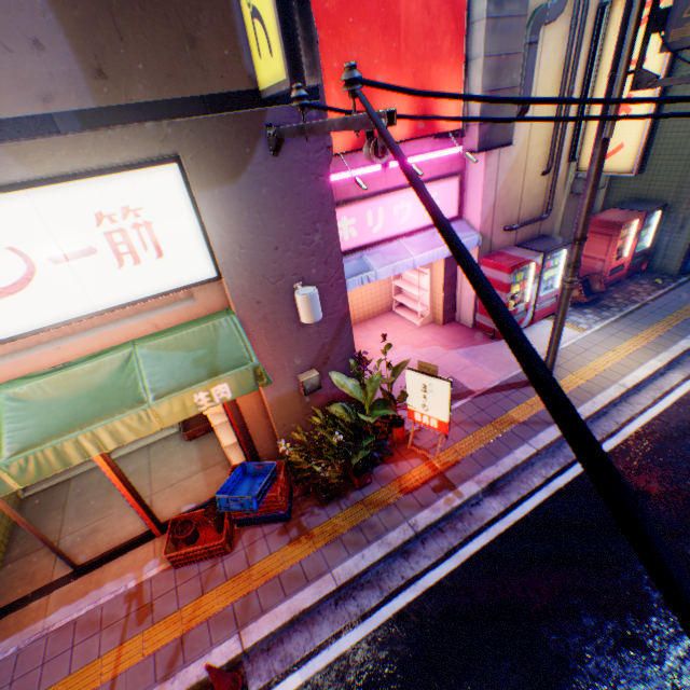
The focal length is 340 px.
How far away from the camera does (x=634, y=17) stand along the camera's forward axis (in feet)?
14.0

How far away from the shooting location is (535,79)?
7262 millimetres

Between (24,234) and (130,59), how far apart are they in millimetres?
1856

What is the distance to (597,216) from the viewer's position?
33.3ft

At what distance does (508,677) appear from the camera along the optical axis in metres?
4.03

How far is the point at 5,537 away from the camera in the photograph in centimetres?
611

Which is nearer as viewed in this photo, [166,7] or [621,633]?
[166,7]

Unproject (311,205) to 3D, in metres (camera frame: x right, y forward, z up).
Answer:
(-0.42, 4.29, 1.74)

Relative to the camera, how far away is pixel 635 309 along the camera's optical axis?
954cm

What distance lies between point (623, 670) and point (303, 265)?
611 cm

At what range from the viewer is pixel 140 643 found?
15.1 ft

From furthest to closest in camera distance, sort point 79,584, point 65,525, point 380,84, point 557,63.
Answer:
point 557,63, point 65,525, point 79,584, point 380,84

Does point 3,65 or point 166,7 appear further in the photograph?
point 166,7

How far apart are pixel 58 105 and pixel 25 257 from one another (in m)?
1.40

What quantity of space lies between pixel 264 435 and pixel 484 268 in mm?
6651

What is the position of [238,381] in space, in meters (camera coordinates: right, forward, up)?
(-1.24, 4.03, -0.42)

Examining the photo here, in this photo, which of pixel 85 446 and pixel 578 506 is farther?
pixel 578 506

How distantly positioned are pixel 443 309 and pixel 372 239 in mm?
3514

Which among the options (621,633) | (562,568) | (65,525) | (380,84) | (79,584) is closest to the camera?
(380,84)

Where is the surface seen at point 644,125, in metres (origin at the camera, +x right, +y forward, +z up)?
(6.22, 7.18, 4.56)

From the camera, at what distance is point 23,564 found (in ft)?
18.9

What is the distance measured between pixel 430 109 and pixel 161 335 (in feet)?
19.4

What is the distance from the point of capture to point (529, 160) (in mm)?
8164
